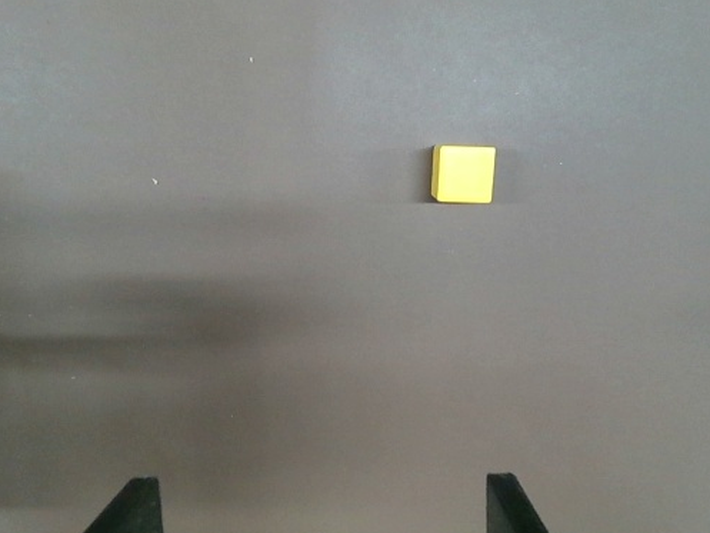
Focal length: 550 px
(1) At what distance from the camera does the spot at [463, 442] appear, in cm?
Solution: 61.3 cm
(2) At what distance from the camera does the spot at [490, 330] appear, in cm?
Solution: 58.3 cm
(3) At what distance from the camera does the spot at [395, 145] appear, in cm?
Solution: 54.2 cm
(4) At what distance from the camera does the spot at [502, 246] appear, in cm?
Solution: 56.3 cm
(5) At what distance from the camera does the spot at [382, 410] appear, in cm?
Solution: 60.6 cm
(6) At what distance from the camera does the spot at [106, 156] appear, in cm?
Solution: 54.9 cm
